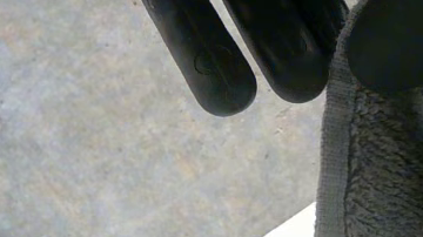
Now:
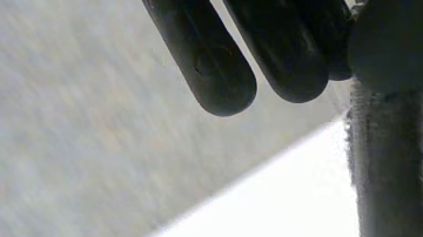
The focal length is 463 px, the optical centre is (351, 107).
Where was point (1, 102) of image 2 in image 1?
[88, 139]
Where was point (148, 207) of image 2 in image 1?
[222, 235]
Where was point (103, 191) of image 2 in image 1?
[180, 221]
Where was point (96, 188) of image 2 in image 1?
[174, 217]
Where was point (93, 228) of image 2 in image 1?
out of view
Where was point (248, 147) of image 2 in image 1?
[315, 173]
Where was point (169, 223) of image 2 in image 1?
out of view
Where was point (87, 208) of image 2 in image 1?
out of view
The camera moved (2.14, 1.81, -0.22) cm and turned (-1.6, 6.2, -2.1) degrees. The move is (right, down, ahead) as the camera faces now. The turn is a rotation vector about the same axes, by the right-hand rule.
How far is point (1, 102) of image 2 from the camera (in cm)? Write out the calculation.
Same point in image 1: (88, 139)
Lens distortion: small
Corrected for the turn = (88, 139) rotated by (1.6, -6.2, 2.1) degrees = (17, 117)
Shift in x = 17 − 1 = 16 px
Pixels from centre = 17 − 351 = -334 px
Depth = (focal length × move right − pixels from centre × move ahead) ÷ shift = (463 × 2.14 − (-334) × (-0.22)) ÷ 16 = (990.82 − 73.48) ÷ 16 = 917.34 ÷ 16 = 57.3 cm
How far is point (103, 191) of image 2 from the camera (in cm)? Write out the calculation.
Same point in image 1: (180, 221)
Lens distortion: small
Corrected for the turn = (180, 221) rotated by (1.6, -6.2, 2.1) degrees = (118, 205)
Shift in x = 118 − 103 = 15 px
Pixels from centre = 118 − 351 = -233 px
Depth = (focal length × move right − pixels from centre × move ahead) ÷ shift = (463 × 2.14 − (-233) × (-0.22)) ÷ 15 = (990.82 − 51.26) ÷ 15 = 939.56 ÷ 15 = 62.6 cm
